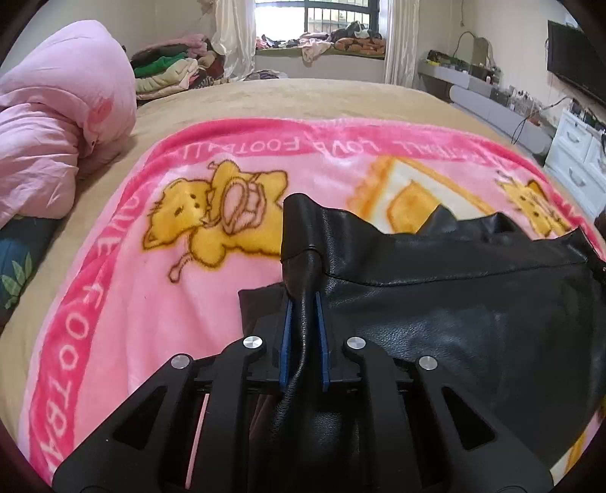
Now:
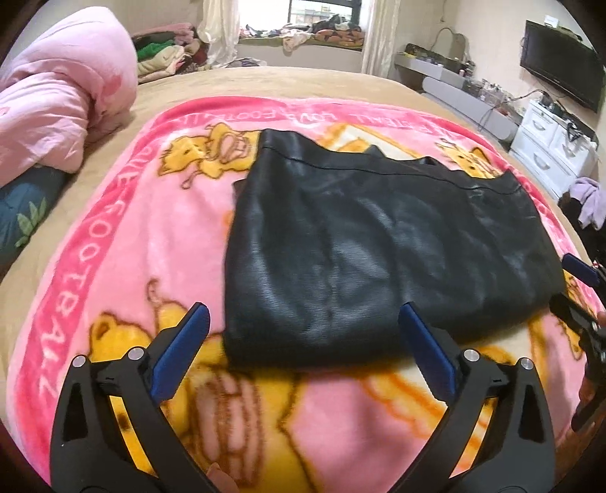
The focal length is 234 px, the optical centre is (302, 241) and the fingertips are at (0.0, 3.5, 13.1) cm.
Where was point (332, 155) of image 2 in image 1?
[398, 253]
